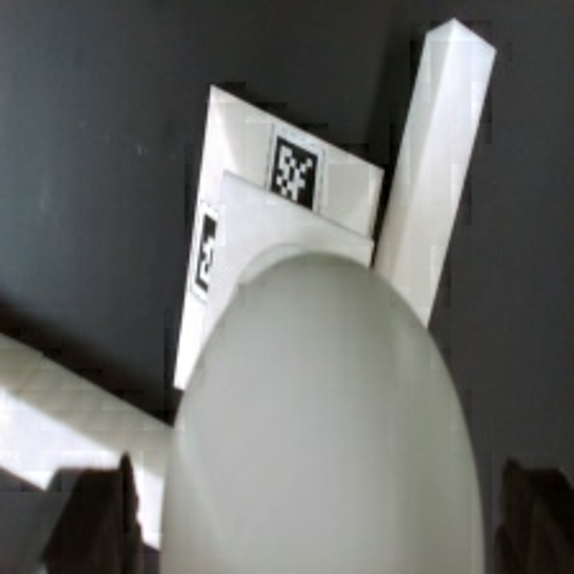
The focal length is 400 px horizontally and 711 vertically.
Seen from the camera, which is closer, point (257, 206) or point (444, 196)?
point (257, 206)

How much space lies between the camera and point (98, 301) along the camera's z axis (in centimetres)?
20.4

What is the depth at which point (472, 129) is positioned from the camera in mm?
174

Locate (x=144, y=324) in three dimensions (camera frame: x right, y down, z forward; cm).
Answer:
(-7.5, 1.2, 20.7)

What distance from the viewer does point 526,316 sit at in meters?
0.220

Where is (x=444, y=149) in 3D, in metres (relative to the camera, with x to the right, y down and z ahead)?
(0.066, -0.032, 0.175)

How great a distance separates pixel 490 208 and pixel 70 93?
211mm

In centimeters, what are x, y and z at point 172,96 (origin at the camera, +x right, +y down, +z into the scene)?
(-5.7, -5.0, 19.5)

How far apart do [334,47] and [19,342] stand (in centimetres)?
17.7

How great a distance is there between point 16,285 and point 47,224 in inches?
0.94

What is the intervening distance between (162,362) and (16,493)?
0.284 ft

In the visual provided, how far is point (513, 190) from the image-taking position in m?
0.211

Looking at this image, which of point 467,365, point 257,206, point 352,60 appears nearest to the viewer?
point 257,206

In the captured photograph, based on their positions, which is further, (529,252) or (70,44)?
(529,252)

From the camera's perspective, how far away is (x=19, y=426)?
179mm

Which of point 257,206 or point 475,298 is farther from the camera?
point 475,298

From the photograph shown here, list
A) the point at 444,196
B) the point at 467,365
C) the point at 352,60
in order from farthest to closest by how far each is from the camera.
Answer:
the point at 467,365
the point at 352,60
the point at 444,196

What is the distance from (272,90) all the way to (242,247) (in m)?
0.062

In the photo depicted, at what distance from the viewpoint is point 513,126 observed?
0.207 m

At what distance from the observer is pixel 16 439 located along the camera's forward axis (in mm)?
179

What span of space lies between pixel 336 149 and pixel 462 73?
0.058 metres

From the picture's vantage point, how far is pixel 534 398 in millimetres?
226

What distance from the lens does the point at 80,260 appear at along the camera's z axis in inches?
7.91
